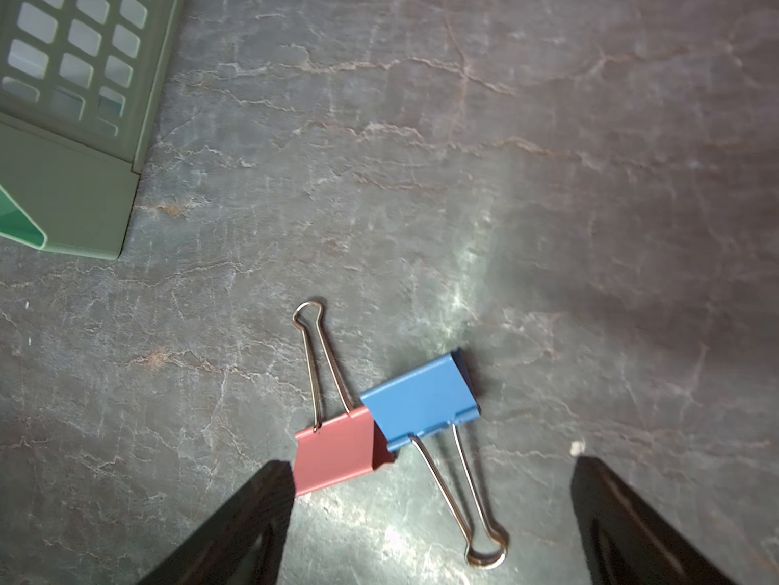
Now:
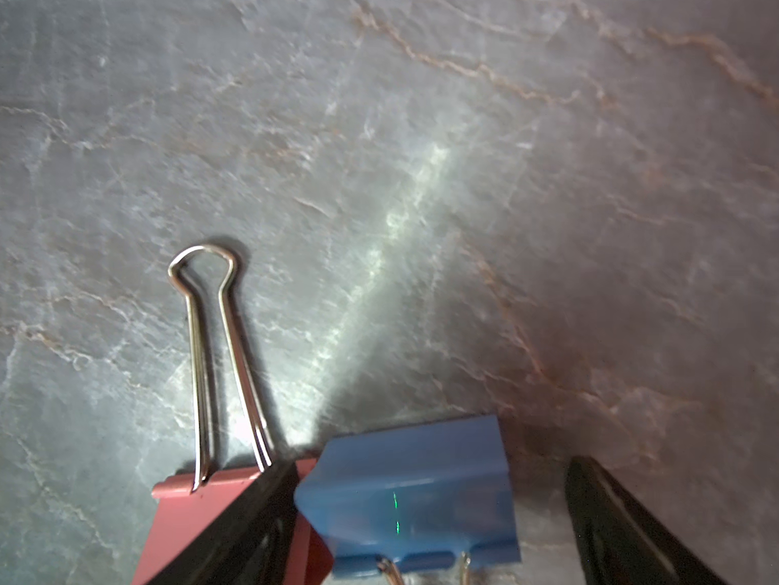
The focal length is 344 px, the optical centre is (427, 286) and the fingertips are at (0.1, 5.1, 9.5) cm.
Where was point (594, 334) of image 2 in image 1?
[499, 291]
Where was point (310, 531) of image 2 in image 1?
[373, 425]
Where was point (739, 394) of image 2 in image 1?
[586, 301]
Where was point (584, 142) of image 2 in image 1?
[469, 200]
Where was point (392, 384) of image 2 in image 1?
[405, 346]
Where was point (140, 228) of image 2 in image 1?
[276, 302]
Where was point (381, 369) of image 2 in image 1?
[398, 340]
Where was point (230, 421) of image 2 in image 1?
[329, 390]
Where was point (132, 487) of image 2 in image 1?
[284, 441]
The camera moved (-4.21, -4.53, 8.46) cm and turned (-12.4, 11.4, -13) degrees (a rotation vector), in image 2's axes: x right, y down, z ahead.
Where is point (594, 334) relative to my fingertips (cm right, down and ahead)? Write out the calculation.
Match in image 1: (499, 291)
Lens distortion: small
Corrected for the turn = (499, 291) rotated by (12.4, -11.4, 13) degrees = (436, 225)
Parallax in x = 436 - 594 = -158 px
Pixels from centre = 436 - 427 = 9 px
Depth = (focal length * move right - pixels from centre * move ahead) / parallax = (344 * (-4.21) - 9 * 8.46) / (-158) = (-1448.24 - 76.14) / (-158) = -1524.38 / (-158) = 9.6 cm
Right of the camera = (x - centre x) * depth / focal length = (594 - 427) * 9.6 / 344 = 4.7 cm
Down from the camera = (y - centre y) * depth / focal length = (334 - 286) * 9.6 / 344 = 1.3 cm
Offset = (right, down, depth) - fingertips = (4.7, 1.3, 9.6) - (0.1, 5.1, 9.5) = (4.6, -3.8, 0.1) cm
Between the fingers? no
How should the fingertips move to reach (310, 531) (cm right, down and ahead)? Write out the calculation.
Match in image 1: (373, 425)
Lens distortion: small
Corrected for the turn = (373, 425) rotated by (12.4, -11.4, 13) degrees = (283, 327)
Parallax in y = 327 - 531 = -204 px
Pixels from centre = 327 - 286 = 41 px
Depth = (focal length * move down - pixels from centre * move ahead) / parallax = (344 * (-4.53) - 41 * 8.46) / (-204) = (-1558.32 - 346.86) / (-204) = -1905.18 / (-204) = 9.3 cm
Right of the camera ~ -3.2 cm
Down from the camera ~ 6.2 cm
Offset = (right, down, depth) - fingertips = (-3.2, 6.2, 9.3) - (0.1, 5.1, 9.5) = (-3.3, 1.1, -0.2) cm
Between the fingers? maybe
